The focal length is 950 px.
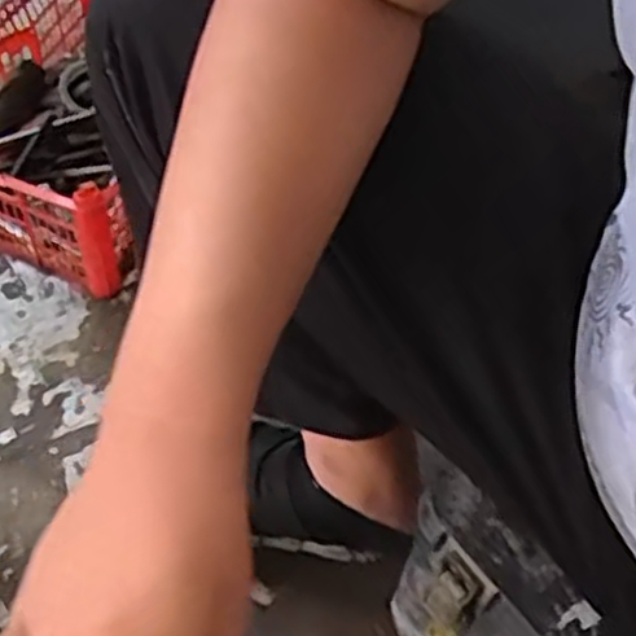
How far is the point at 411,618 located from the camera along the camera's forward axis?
0.757m

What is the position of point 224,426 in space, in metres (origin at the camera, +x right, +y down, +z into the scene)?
(-0.035, 0.041, 0.352)

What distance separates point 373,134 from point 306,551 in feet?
1.586

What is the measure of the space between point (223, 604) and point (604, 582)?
10.66 inches

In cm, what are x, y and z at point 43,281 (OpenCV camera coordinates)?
(-29.3, -3.8, 98.2)

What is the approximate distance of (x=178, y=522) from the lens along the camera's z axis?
33.9cm

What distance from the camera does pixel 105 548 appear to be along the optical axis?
341 millimetres

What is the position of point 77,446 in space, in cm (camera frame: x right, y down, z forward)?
(-22.8, 12.1, 87.8)

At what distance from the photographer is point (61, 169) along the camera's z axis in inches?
40.69

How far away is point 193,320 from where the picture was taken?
14.01 inches

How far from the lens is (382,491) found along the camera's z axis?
73.7cm

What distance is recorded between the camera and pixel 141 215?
0.673 metres

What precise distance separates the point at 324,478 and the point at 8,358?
38.0 cm

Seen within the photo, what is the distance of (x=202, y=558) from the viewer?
1.109ft

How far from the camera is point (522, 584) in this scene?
60.4cm
